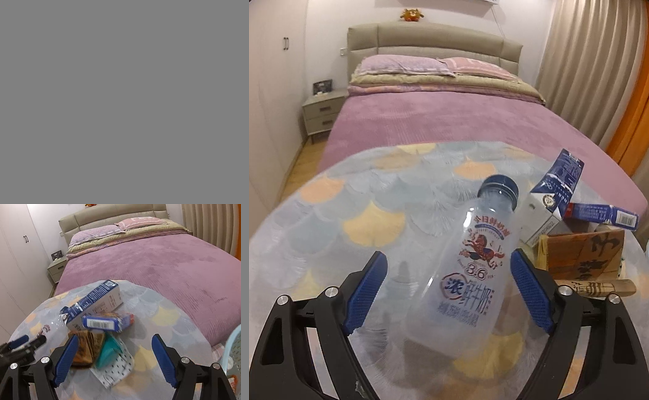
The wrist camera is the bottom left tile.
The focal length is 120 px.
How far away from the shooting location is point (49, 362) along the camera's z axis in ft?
0.21

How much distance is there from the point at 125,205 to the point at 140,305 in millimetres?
2018

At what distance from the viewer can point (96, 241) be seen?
1303mm

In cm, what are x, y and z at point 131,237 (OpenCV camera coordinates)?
(13.3, -79.4, 131.1)

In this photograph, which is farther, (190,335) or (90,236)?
(90,236)

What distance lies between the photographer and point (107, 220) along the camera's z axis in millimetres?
1586

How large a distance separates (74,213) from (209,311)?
215.7 centimetres

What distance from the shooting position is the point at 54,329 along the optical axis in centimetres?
21.3

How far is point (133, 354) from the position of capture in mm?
190

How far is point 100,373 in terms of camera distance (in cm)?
17.5

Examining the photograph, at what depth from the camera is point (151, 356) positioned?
18.0 cm

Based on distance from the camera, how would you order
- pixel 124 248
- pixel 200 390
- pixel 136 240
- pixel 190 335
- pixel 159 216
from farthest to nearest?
1. pixel 159 216
2. pixel 136 240
3. pixel 124 248
4. pixel 190 335
5. pixel 200 390

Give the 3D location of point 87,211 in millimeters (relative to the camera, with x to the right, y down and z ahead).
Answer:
(-520, -1460, 1458)

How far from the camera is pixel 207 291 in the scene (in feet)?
1.61

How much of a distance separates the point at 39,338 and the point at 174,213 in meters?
2.74

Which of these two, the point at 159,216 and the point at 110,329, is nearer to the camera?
the point at 110,329

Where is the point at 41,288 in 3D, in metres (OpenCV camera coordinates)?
(-1.232, -0.229, 1.564)

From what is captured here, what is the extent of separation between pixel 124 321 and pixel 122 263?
77.8 cm

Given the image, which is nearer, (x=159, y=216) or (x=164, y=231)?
(x=164, y=231)

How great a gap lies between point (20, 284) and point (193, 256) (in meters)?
1.85

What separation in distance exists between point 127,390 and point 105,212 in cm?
211.3

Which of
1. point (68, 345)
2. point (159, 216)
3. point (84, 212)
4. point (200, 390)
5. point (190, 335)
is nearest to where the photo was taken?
point (68, 345)

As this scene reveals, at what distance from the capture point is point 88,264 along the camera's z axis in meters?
1.04
